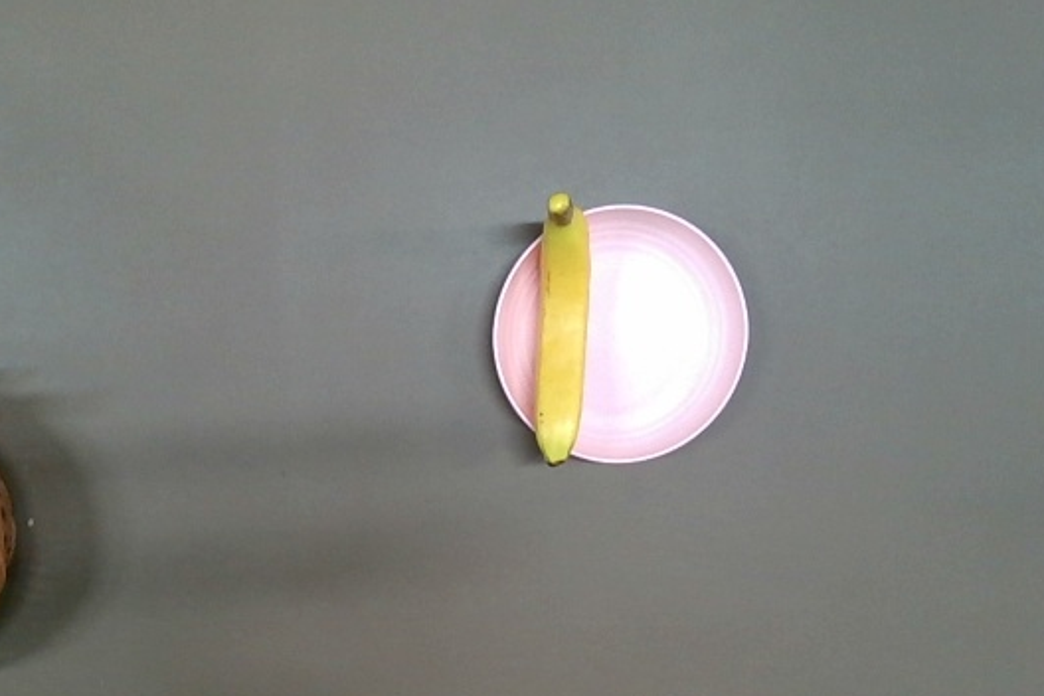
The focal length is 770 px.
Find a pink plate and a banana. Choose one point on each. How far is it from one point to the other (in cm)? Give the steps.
Pink plate: pixel (665, 358), depth ≈ 60.4 cm
Banana: pixel (564, 246), depth ≈ 53.4 cm
Gap in the image plane ≈ 11.4 cm
Depth gap = 60.4 - 53.4 = 7.0 cm
Total distance = √(gap in the image plane² + depth gap²) = √(11.4² + 7.0²) = 13.4 cm
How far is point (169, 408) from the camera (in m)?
0.616
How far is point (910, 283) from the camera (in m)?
0.605
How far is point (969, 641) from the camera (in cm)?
65.3
